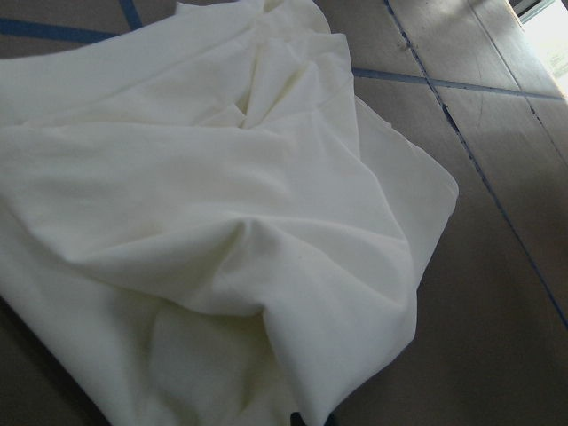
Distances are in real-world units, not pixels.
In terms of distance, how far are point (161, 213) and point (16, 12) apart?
0.134m

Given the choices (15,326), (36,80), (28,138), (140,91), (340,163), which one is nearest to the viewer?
(15,326)

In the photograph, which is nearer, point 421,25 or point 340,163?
point 340,163

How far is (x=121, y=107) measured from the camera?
220 mm

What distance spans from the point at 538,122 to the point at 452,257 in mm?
562

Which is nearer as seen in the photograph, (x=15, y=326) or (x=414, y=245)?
(x=15, y=326)

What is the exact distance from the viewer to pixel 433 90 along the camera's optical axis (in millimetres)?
530

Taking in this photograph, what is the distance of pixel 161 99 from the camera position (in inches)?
9.38

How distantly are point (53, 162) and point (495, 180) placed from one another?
50.8cm

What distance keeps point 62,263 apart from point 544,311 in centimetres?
47.8

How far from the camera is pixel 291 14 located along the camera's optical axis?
0.354 m

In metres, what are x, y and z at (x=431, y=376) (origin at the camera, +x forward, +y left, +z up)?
(0.295, -0.105, -0.115)

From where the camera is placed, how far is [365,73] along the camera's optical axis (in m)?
0.432

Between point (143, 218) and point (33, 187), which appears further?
point (143, 218)

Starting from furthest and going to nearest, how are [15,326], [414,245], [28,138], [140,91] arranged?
[414,245], [140,91], [28,138], [15,326]

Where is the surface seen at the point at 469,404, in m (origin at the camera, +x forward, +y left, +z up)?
(0.307, -0.138, -0.141)

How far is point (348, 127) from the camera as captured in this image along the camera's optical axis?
0.334 metres

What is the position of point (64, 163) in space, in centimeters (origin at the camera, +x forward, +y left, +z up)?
(18.4, 9.8, 2.3)

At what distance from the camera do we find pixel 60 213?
178 millimetres

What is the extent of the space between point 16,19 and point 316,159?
190mm

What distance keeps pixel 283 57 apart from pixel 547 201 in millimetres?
507

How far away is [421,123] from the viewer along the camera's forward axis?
465 mm

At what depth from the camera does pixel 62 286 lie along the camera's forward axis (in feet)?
0.554
